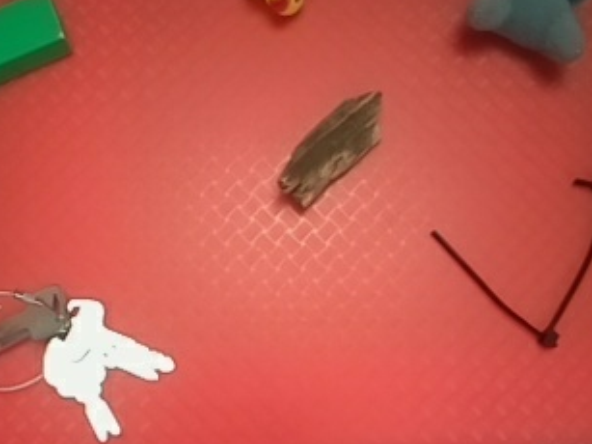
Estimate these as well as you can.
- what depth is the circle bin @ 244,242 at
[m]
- No circle bin in view, so I can't say.
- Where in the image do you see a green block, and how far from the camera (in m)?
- 0,41, 0.305 m
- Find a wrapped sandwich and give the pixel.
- There isn't a wrapped sandwich in this view.
